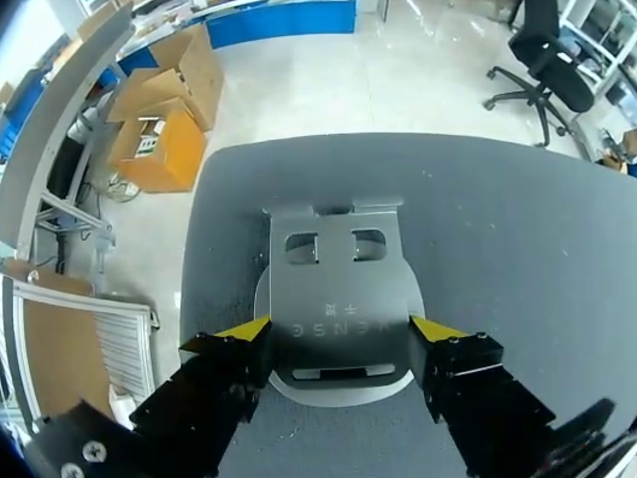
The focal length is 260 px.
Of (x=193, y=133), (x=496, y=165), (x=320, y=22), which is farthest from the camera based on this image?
(x=320, y=22)

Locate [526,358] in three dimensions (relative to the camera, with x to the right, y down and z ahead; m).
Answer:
(0.128, 0.078, 0.106)

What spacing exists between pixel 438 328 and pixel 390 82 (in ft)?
4.649

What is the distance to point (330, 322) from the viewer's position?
0.345 feet

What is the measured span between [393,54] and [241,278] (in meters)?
1.668

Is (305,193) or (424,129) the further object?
(424,129)

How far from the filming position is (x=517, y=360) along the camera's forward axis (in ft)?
0.350

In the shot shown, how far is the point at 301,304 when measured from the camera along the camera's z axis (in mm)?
109

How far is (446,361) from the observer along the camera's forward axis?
0.214 feet

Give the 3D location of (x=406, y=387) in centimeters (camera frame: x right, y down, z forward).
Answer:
(4.5, 7.9, 11.2)

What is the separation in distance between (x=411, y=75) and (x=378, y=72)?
0.192m

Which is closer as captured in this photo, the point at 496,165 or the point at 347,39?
the point at 496,165

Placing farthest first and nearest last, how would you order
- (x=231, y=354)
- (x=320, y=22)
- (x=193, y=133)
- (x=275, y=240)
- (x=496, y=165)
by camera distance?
(x=320, y=22) → (x=193, y=133) → (x=496, y=165) → (x=275, y=240) → (x=231, y=354)

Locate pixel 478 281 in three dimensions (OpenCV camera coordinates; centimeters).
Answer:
(9.2, 2.5, 12.4)

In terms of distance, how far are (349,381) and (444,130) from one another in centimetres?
125.0

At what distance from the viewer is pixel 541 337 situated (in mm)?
107

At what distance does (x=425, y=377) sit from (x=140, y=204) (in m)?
1.410

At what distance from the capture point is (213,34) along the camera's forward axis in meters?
1.255

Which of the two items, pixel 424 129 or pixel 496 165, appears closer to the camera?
pixel 496 165

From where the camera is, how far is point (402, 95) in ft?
3.643

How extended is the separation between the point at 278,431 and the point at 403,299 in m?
0.102

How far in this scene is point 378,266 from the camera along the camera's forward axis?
11.1cm

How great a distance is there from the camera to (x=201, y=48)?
896 millimetres
